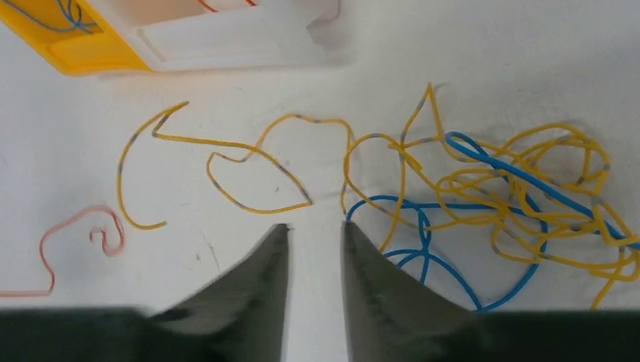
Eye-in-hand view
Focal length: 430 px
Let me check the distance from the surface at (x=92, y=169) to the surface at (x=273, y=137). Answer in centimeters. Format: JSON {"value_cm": 21.0}
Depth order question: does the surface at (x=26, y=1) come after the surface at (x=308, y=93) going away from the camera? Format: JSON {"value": true}
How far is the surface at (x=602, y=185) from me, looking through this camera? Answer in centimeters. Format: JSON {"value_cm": 13.8}
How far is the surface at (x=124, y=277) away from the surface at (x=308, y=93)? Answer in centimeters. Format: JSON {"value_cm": 22.8}
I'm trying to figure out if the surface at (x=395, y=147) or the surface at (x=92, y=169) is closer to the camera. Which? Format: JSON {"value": "surface at (x=395, y=147)"}
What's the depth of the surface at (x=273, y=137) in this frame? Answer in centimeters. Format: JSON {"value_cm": 23.1}
